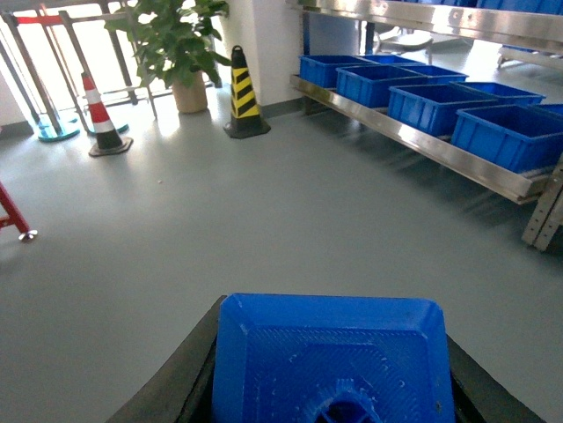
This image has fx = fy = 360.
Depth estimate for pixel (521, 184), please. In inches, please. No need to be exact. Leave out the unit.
55
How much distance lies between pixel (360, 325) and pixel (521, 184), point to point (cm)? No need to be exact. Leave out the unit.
163
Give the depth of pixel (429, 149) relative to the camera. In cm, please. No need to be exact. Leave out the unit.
175
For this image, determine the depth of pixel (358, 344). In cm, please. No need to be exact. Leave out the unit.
6
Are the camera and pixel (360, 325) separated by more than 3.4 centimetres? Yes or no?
Yes.
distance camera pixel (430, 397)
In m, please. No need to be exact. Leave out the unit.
0.06
